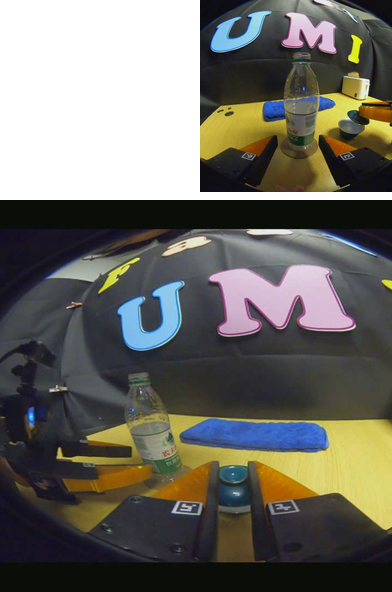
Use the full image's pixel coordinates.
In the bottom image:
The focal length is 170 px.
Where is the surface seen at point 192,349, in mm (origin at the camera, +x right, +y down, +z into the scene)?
(-15, -167, 505)

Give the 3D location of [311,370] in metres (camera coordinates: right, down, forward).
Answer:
(0.292, -0.083, 0.347)

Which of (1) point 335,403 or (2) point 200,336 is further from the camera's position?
(2) point 200,336

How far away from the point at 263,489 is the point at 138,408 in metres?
0.184

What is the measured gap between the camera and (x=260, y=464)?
124 mm

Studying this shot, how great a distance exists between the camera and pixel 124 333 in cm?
60.0

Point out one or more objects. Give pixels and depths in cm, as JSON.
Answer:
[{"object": "bottle", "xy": [149, 423], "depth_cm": 21.6}]

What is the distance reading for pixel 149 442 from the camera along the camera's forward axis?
217 millimetres

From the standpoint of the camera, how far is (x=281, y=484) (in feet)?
0.273

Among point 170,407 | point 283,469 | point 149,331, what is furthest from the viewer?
point 170,407

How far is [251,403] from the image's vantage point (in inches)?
18.77

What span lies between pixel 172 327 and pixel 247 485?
0.550 metres

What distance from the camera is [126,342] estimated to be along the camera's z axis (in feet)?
2.021

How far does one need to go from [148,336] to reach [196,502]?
63.5cm

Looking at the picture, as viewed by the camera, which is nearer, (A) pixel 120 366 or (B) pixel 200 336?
(B) pixel 200 336

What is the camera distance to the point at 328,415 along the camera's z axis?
0.357 meters

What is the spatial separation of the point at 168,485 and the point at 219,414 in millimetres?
473

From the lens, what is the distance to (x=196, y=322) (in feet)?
1.514
